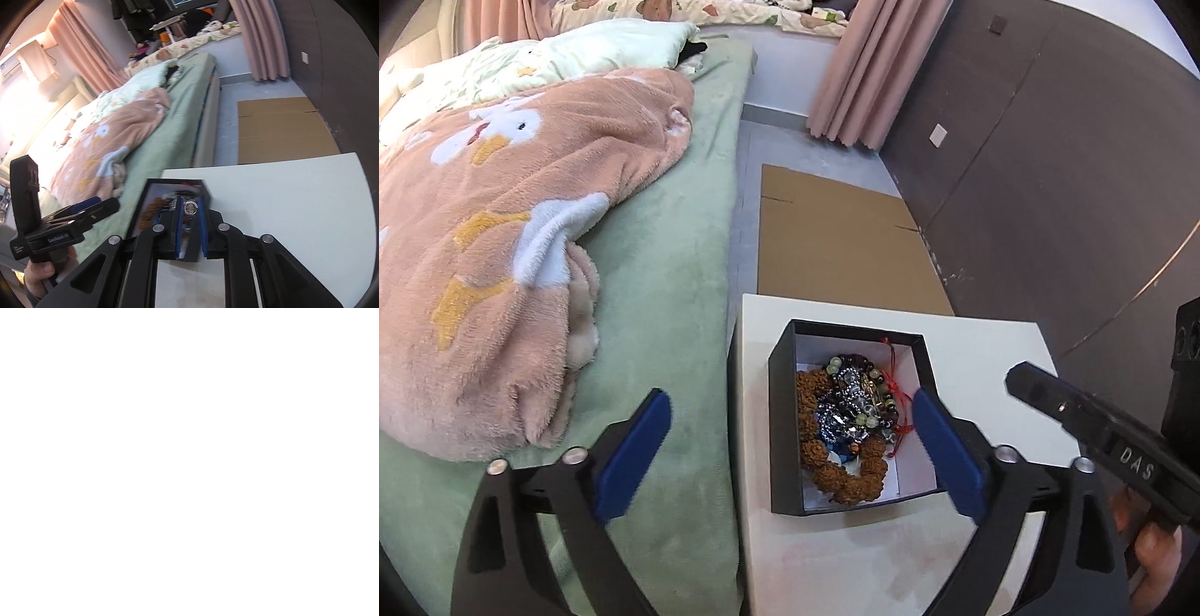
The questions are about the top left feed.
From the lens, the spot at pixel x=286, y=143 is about 742mm away.
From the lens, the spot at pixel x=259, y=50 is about 949mm away.
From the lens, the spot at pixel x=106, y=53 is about 1281mm away.
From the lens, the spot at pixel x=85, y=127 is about 921mm away.
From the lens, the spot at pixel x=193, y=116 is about 564mm away.
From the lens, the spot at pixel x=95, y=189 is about 320mm away.
